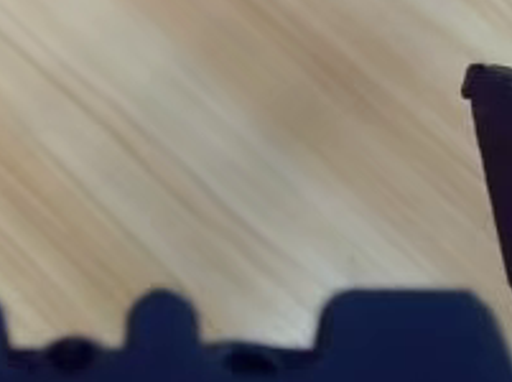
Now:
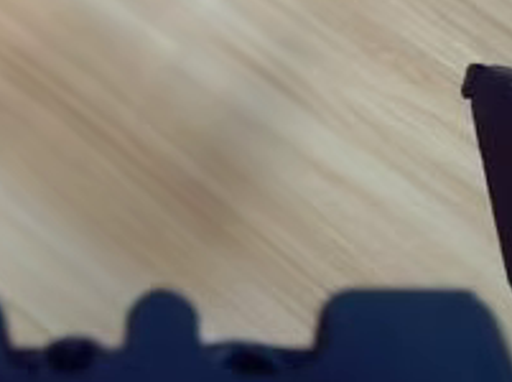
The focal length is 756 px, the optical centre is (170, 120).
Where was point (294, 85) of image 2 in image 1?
out of view
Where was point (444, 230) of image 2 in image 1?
out of view
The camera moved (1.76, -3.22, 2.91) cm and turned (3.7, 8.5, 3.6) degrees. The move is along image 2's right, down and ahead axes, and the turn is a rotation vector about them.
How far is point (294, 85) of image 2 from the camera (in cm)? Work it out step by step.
In image 1: out of view, so can't triangulate
Depth by eye ≈ 32.3 cm
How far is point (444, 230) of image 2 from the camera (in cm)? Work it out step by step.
In image 1: out of view, so can't triangulate
Depth by eye ≈ 31.0 cm
